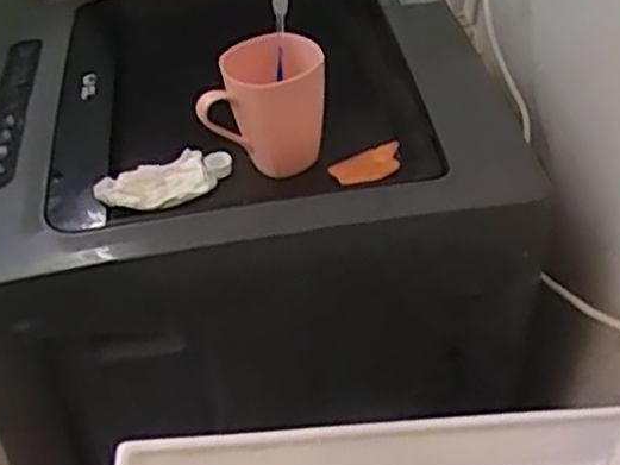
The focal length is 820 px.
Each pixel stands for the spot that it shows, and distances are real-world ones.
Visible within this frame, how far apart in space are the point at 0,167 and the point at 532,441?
0.554 metres

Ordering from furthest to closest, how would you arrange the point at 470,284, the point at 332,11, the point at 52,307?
the point at 332,11 → the point at 470,284 → the point at 52,307

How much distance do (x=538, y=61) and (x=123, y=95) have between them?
1.792 ft

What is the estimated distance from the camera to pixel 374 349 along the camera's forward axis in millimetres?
836

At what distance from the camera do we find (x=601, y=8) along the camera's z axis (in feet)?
3.471

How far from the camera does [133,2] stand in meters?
1.125

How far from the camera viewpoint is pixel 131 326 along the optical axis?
2.444 feet

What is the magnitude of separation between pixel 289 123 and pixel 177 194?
126 mm

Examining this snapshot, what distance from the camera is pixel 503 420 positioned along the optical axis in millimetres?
660

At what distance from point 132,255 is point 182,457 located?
0.589 feet

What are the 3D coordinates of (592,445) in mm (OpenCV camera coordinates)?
(220, 166, 646)

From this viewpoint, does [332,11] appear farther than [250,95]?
Yes

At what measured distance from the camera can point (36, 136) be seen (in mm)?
861

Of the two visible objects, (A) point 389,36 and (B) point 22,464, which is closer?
(B) point 22,464

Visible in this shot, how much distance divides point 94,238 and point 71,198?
3.49 inches

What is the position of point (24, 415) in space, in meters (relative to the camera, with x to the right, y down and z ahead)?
(-0.260, 0.167, 0.760)

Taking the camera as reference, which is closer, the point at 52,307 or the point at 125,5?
the point at 52,307

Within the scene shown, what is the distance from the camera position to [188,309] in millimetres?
751

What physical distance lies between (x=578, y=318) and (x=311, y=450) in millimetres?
337

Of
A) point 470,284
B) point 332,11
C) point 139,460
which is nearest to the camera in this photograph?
point 139,460

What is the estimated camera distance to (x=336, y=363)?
0.835m

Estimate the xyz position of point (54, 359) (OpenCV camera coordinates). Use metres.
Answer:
(-0.228, 0.113, 0.741)

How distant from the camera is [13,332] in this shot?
2.357 ft
